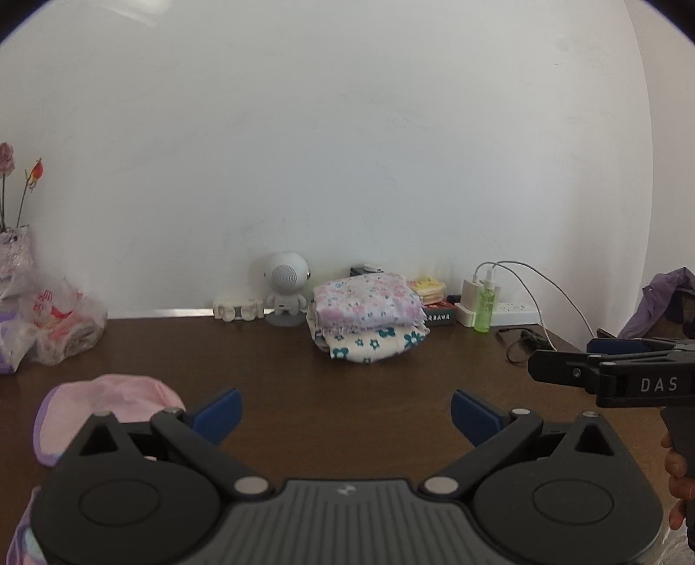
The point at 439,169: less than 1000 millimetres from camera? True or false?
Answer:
True.
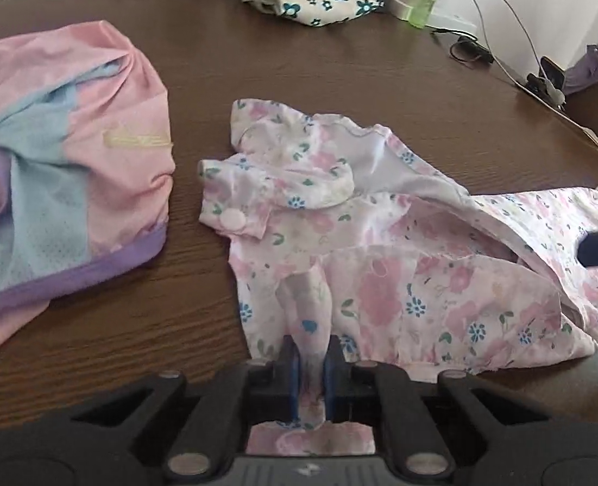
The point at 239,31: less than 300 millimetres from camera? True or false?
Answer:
False.
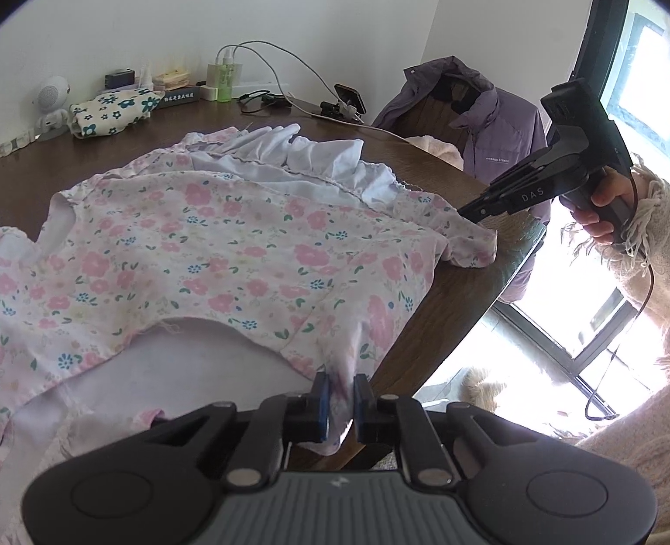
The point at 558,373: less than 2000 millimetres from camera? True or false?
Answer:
True.
